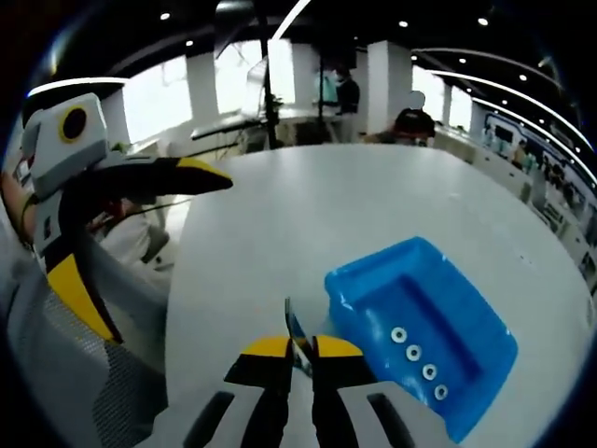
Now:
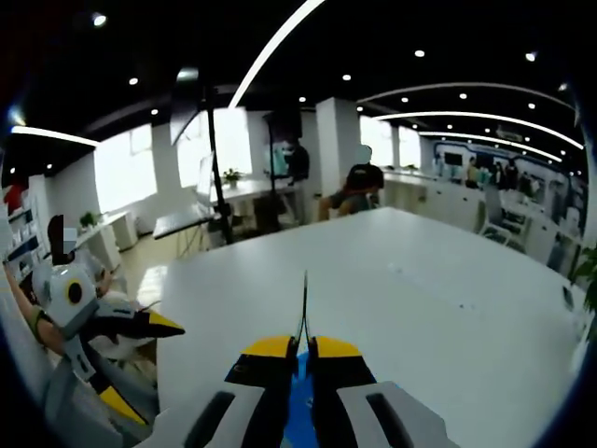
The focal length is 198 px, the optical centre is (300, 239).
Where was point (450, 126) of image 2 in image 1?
[504, 102]
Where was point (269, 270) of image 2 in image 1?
[323, 172]
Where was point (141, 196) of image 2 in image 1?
[174, 123]
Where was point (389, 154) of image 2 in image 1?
[439, 110]
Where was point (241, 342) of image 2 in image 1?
[290, 238]
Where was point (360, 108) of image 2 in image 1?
[414, 57]
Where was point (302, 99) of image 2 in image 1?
[355, 37]
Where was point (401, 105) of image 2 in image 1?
[458, 66]
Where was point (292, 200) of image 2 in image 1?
[338, 130]
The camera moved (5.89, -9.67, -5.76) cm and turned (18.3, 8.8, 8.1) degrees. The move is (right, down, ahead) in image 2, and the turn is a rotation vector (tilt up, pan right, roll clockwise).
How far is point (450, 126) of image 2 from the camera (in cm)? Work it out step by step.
Same point in image 1: (504, 102)
Lens distortion: too large to triangulate
Depth ≈ 376.1 cm
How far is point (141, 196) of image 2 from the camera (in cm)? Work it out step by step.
Same point in image 1: (174, 123)
Lens distortion: too large to triangulate
Depth ≈ 304.8 cm
